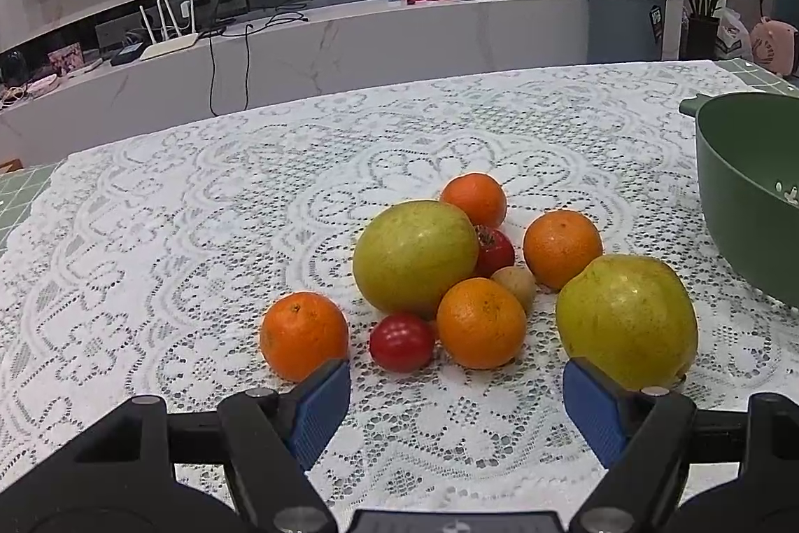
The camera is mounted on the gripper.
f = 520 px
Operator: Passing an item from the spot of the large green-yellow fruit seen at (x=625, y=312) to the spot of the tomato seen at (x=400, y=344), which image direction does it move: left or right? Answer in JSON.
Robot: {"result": "left"}
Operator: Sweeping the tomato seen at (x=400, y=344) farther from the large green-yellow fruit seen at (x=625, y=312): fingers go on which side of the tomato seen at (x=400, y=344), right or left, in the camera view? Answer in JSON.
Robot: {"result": "right"}
